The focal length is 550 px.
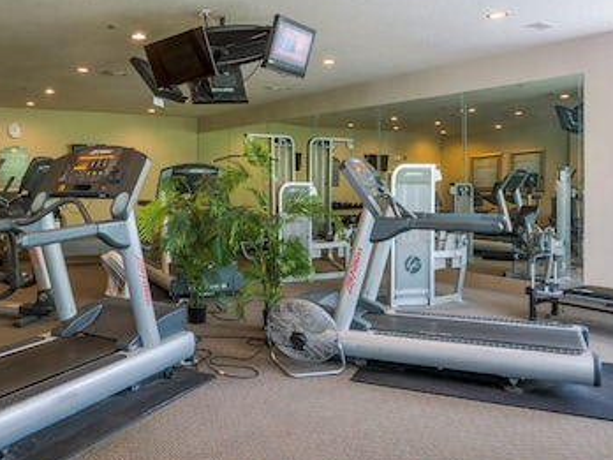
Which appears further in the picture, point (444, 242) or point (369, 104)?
point (369, 104)

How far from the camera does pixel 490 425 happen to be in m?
3.11

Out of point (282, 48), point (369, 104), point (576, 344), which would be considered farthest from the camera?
point (369, 104)

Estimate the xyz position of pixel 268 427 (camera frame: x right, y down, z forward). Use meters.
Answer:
(-0.21, 1.01, 2.87)

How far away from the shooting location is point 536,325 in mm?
4132

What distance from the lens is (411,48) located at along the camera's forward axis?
21.0 ft

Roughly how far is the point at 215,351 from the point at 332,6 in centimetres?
303

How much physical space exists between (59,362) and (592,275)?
18.1 feet

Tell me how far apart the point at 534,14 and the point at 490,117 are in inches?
91.4

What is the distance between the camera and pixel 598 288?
5.58m

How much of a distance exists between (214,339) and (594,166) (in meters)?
4.33

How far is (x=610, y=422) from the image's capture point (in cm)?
325

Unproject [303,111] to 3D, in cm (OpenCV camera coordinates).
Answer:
(-10, -207, 966)

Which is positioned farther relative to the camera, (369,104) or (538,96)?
(369,104)

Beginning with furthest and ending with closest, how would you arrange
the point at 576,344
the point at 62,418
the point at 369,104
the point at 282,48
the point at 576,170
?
the point at 369,104
the point at 576,170
the point at 282,48
the point at 576,344
the point at 62,418

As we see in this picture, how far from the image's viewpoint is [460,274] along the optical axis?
6418mm

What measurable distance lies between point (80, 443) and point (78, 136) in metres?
9.47

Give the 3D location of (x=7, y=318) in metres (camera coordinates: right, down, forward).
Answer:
(-2.80, 0.83, 4.78)

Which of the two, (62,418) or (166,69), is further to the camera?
(166,69)

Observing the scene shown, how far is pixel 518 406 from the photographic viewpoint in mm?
3396

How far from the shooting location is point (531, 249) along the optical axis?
593 centimetres

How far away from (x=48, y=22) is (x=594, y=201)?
5722 mm

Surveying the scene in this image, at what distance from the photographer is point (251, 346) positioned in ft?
14.2
